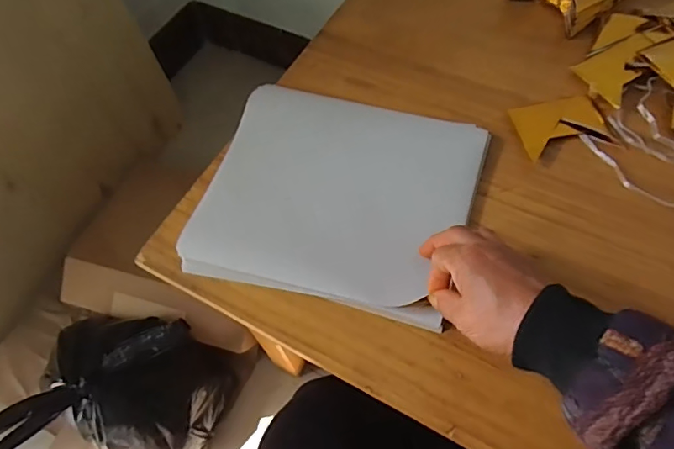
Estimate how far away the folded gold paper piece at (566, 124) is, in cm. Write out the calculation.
Edge pixels: (518, 136), (601, 114)
Real size ≈ 9.0 cm
Size in pixels = √((601 - 518)² + (136 - 114)²) = 86 px
Focal length ≈ 500 px
Distance = focal length · real size / size in pixels = 500 · 9.0 / 86 = 52.3 cm
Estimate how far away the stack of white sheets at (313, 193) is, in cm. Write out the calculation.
Edge pixels: (219, 165), (465, 223)
Real size ≈ 24.7 cm
Size in pixels = √((465 - 219)² + (223 - 165)²) = 253 px
Distance = focal length · real size / size in pixels = 500 · 24.7 / 253 = 48.8 cm
